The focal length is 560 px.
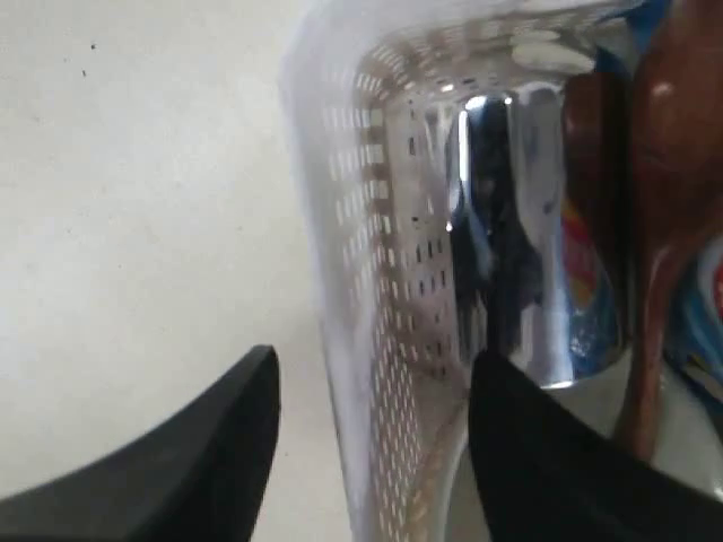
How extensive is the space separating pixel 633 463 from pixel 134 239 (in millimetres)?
187

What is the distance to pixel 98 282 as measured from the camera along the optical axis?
22.2 cm

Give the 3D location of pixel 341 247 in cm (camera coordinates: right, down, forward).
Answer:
(-0.7, -0.1, 20.1)

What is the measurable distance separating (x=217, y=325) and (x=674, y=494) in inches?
7.04

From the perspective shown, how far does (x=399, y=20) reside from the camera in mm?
175

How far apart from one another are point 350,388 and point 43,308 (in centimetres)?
13.0

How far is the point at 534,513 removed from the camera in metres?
0.080

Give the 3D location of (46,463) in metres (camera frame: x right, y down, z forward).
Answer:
(-0.141, 0.096, 0.253)

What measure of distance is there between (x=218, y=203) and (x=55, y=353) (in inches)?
4.00

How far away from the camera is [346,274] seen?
0.665 ft

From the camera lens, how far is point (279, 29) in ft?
0.598

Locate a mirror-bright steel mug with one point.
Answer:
(508, 226)

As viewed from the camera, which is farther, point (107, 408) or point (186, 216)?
point (107, 408)

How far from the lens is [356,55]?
18.1 centimetres

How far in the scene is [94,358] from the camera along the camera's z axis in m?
0.232

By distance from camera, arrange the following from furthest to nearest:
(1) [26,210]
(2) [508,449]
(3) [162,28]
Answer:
(1) [26,210], (3) [162,28], (2) [508,449]

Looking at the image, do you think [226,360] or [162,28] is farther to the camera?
[226,360]

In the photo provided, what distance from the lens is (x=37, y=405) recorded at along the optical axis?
24.4 cm
